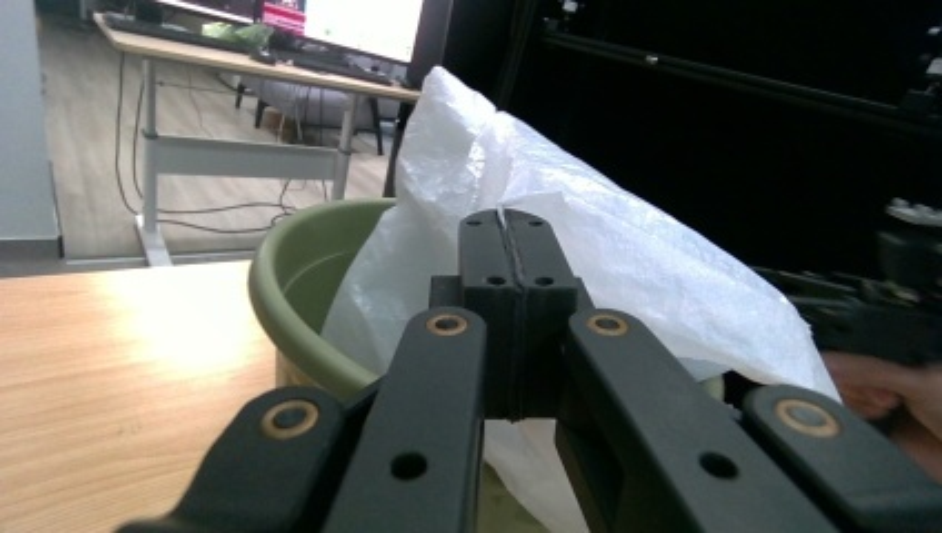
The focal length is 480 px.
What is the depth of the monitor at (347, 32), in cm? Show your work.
Real size ≈ 47.9 cm
Edge pixels: (289, 32), (416, 32)
Size in the image = 416 - 289 = 127 px
Depth = focal length * real size / size in the image = 480 * 47.9 / 127 = 181.0 cm
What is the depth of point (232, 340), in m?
0.449
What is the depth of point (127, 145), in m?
2.561
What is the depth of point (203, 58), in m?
1.337
